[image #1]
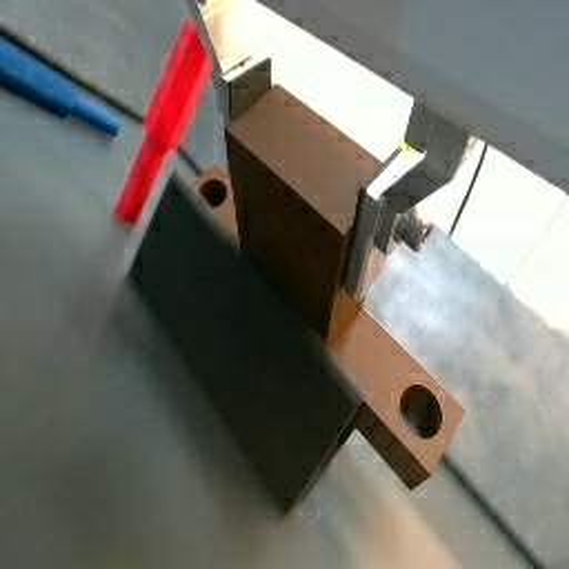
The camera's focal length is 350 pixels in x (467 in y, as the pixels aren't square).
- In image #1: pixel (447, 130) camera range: 0.09 meters.
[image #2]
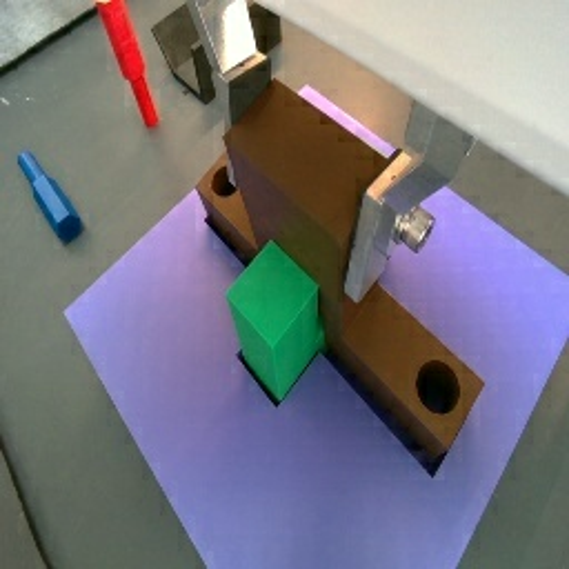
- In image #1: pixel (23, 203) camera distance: 0.16 meters.
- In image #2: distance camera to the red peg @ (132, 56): 0.32 meters.
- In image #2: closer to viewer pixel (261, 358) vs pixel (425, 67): Pixel (425, 67).
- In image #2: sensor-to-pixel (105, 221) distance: 0.32 meters.
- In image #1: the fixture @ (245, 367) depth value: 0.15 meters.
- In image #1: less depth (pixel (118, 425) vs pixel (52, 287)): Pixel (118, 425).
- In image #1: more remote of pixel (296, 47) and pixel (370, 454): Pixel (296, 47).
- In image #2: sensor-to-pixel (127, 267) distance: 0.23 meters.
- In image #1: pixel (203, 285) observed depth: 0.16 meters.
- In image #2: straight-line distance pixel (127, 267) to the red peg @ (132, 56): 0.18 meters.
